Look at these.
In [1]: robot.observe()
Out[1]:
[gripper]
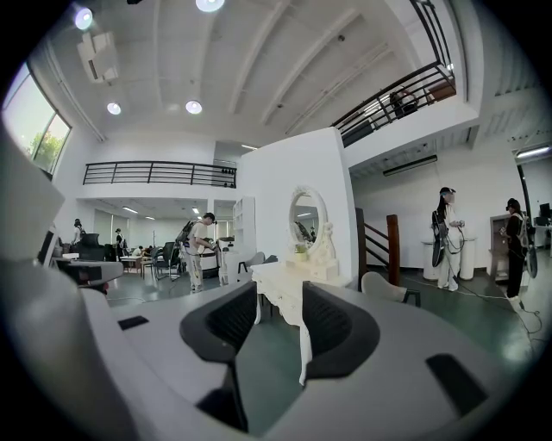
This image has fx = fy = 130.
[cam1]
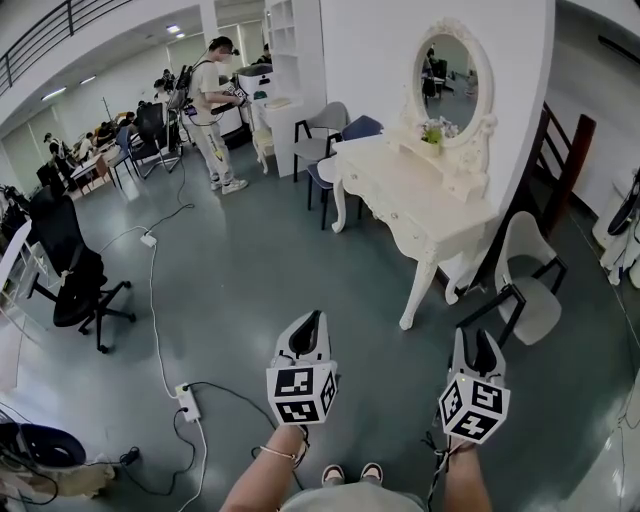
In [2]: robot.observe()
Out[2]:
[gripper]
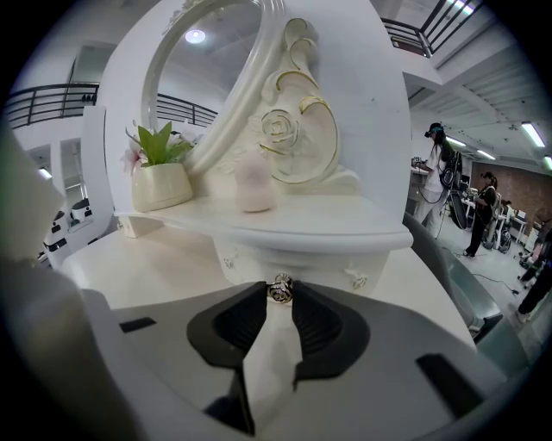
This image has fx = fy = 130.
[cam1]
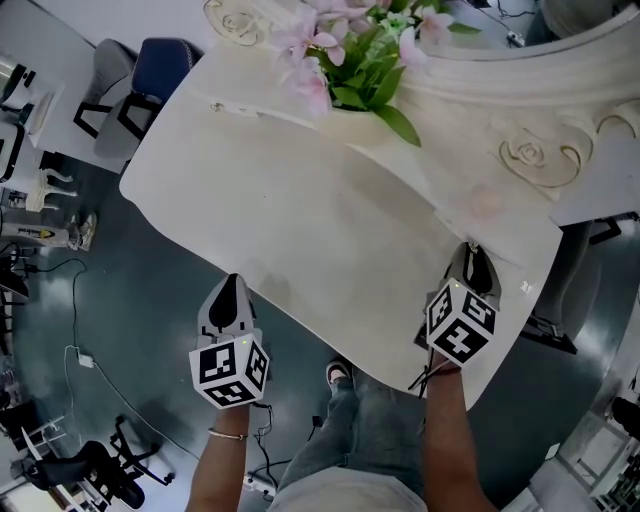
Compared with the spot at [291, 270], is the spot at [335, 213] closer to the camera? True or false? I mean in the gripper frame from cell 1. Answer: True.
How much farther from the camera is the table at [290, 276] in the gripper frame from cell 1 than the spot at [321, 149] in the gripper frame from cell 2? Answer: 0.86 meters.
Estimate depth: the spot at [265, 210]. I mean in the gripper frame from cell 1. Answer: 2.17 meters.
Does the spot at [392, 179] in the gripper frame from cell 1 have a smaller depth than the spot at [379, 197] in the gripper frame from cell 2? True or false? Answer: False.
